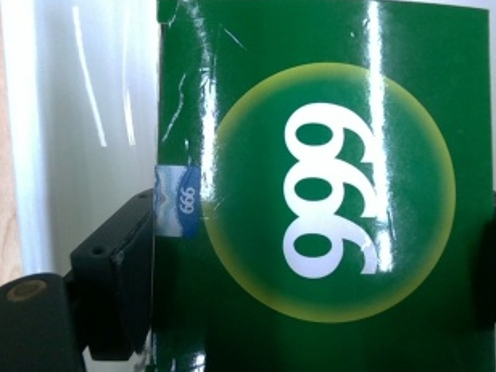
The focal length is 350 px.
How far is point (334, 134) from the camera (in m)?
0.08
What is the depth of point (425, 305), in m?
0.08
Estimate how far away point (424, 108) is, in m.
0.08
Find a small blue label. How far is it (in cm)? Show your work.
Location: (179, 179)
Edges: (177, 166), (177, 235)
Apparent size = 235 − 166 = 69 px
Actual size ≈ 1.5 cm
Distance from the camera = focal length × actual size / apparent size = 350 × 1.5 / 69 = 7.6 cm
